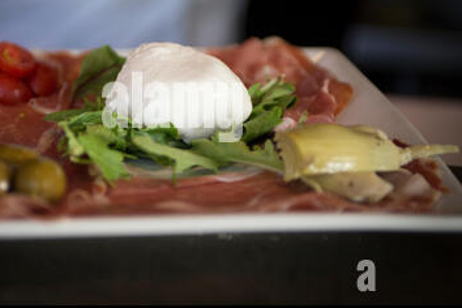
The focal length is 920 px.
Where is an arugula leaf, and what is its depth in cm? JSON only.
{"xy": [239, 153], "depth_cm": 44.9}
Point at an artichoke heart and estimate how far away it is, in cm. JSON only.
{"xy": [345, 150], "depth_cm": 43.0}
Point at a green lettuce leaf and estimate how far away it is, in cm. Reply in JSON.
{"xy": [172, 154], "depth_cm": 44.7}
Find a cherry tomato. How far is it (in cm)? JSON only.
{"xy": [3, 89], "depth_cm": 53.6}
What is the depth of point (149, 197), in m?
0.42
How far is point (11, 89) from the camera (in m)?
0.54
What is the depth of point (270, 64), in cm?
58.1
